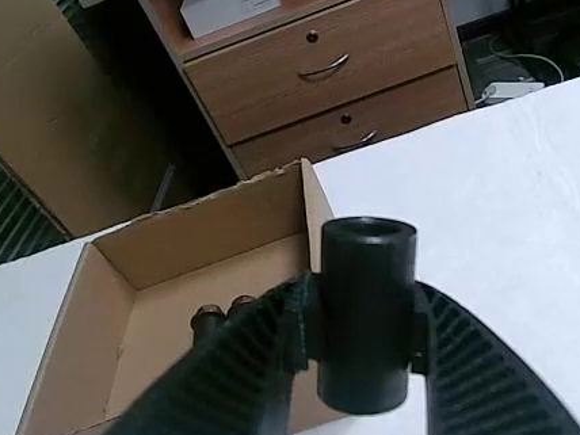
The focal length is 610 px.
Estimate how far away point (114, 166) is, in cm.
109.2
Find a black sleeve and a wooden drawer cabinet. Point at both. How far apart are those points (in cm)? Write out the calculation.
Black sleeve: at (367, 289), depth ≈ 12.9 cm
Wooden drawer cabinet: at (319, 58), depth ≈ 97.1 cm
Offset across the image ≈ 25.2 cm
Depth offset = 97.1 − 12.9 = 84.2 cm
Distance = √(offset across the image² + depth offset²) = √(25.2² + 84.2²) = 87.9 cm
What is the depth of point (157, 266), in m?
0.379
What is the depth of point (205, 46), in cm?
94.4
